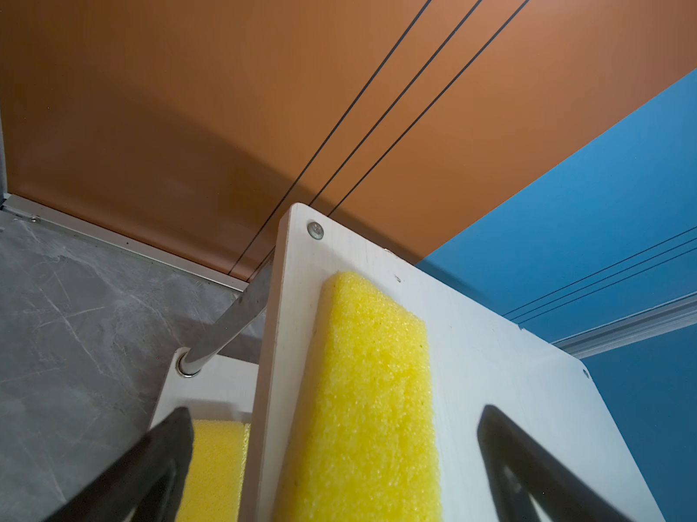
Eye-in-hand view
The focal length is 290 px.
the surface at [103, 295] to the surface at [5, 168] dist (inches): 8
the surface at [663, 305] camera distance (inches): 28
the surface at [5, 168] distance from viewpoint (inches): 15
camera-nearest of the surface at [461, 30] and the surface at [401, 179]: surface at [461, 30]
